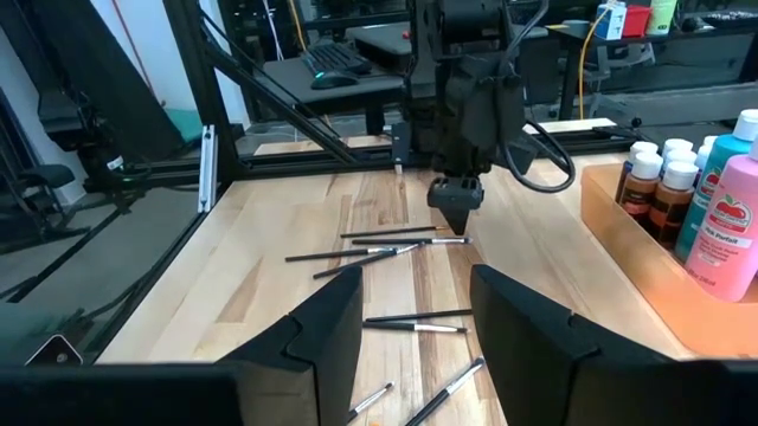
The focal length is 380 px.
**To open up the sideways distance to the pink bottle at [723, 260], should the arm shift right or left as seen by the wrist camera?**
Left

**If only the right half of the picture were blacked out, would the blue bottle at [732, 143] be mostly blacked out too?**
Yes

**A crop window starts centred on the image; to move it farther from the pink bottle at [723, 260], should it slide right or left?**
Left

